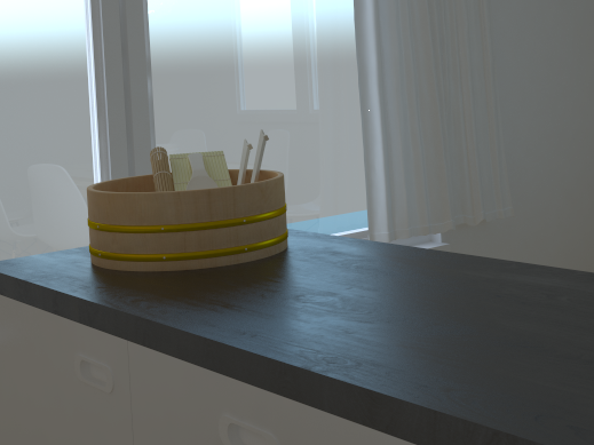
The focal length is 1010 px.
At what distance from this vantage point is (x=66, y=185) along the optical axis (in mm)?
3281

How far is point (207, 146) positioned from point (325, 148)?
1.76 ft

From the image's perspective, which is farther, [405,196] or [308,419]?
[405,196]

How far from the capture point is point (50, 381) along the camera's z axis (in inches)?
68.8

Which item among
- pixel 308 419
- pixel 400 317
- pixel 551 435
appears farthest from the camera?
pixel 400 317

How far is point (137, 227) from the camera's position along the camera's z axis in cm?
179

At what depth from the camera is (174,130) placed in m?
3.50

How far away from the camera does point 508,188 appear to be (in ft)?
14.2

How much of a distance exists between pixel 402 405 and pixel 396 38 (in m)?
2.94

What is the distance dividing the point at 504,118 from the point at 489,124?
18 centimetres

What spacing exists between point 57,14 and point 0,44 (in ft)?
0.70

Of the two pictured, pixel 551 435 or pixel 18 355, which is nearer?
pixel 551 435

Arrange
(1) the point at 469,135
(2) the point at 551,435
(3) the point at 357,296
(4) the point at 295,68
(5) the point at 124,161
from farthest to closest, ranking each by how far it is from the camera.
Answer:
1. (1) the point at 469,135
2. (4) the point at 295,68
3. (5) the point at 124,161
4. (3) the point at 357,296
5. (2) the point at 551,435

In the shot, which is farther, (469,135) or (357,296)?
(469,135)

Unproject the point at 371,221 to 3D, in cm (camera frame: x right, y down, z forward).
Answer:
(28, -1, 390)

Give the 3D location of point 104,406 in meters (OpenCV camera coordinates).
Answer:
(-0.29, 0.27, 1.60)

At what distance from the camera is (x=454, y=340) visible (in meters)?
1.25

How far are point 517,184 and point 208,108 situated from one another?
5.22ft

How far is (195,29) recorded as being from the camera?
3515mm

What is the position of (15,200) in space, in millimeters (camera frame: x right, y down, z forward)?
(-872, -70, 3183)

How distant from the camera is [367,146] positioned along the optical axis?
3.87 metres

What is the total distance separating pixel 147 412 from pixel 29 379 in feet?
1.38

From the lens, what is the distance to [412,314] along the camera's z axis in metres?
1.39
